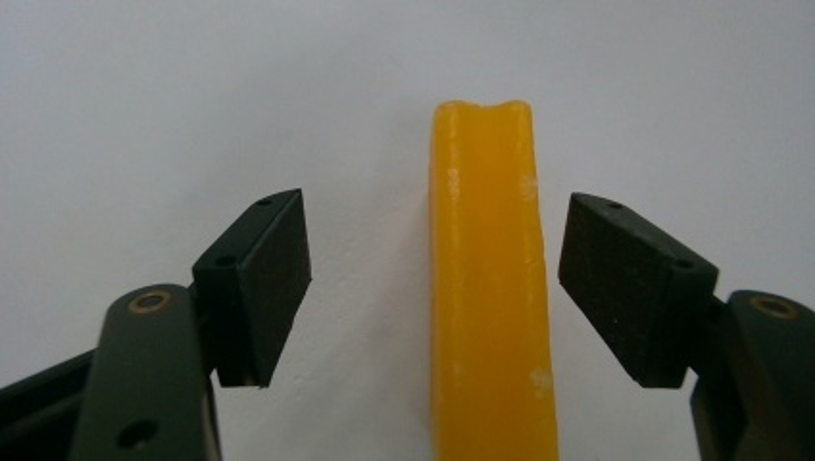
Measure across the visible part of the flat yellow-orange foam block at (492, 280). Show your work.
Actual size ≈ 3.1 cm
Endpoints: (432, 283), (545, 278)
Apparent size = √((545 - 432)² + (283 - 278)²) = 113 px
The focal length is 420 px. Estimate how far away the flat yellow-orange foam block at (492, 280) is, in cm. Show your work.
Depth = focal length · actual size / apparent size = 420 · 3.1 / 113 = 11.5 cm
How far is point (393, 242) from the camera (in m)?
0.183
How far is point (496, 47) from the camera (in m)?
0.210
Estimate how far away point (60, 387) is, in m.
0.063
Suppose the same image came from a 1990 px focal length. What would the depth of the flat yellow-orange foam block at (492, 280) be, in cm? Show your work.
Depth = focal length · actual size / apparent size = 1990 · 3.1 / 113 = 54.6 cm
